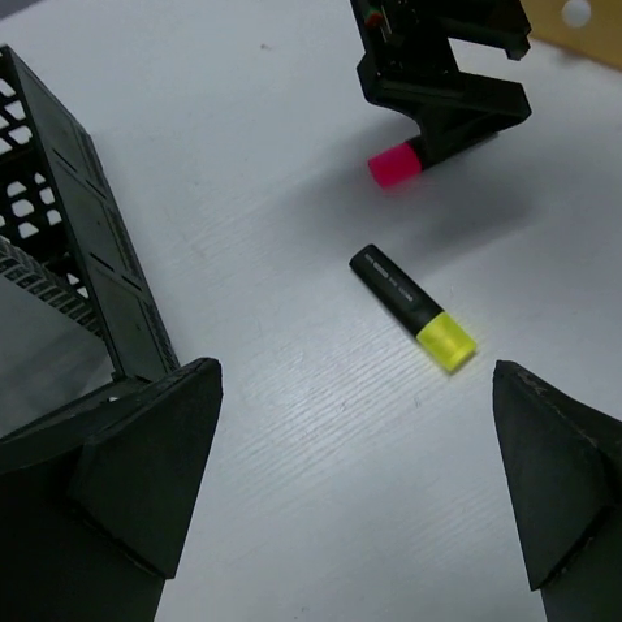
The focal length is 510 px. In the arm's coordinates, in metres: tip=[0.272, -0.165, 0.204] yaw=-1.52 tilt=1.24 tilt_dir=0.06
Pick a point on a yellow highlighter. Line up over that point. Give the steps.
Yellow highlighter: pixel (411, 307)
Spot straight below the gripper: (375, 443)
Gap right in the image ≈ 0.024 m
Gap up in the image ≈ 0.087 m
Image right, in the arm's axes = (cos(yaw), sin(yaw)) = (cos(-1.52), sin(-1.52)) = (0.051, -0.999)
Image up, in the arm's axes = (-sin(yaw), cos(yaw)) = (0.999, 0.051)
Move = gap right × image right + gap up × image up = 0.024 × (0.051, -0.999) + 0.087 × (0.999, 0.051) = (0.088, -0.020) m
Goal = tip + move = (0.272, -0.165) + (0.088, -0.020) = (0.360, -0.185) m
Distance to move = √(0.088² + (-0.020)²) = 0.090 m
Lined up to begin with (within 0.02 m)? 0.090 ≥ 0.02, so no
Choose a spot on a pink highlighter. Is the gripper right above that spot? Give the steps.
Pink highlighter: pixel (394, 163)
Spot straight below the gripper: (375, 443)
Gap right in the image ≈ 0.015 m
Gap up in the image ≈ 0.199 m
Image right, in the arm's axes = (cos(yaw), sin(yaw)) = (cos(-1.52), sin(-1.52)) = (0.051, -0.999)
Image up, in the arm's axes = (-sin(yaw), cos(yaw)) = (0.999, 0.051)
Move = gap right × image right + gap up × image up = 0.015 × (0.051, -0.999) + 0.199 × (0.999, 0.051) = (0.200, -0.005) m
Goal = tip + move = (0.272, -0.165) + (0.200, -0.005) = (0.472, -0.170) m
Distance to move = √(0.200² + (-0.005)²) = 0.200 m
Lined up (within 0.02 m)? 0.200 ≥ 0.02, so no
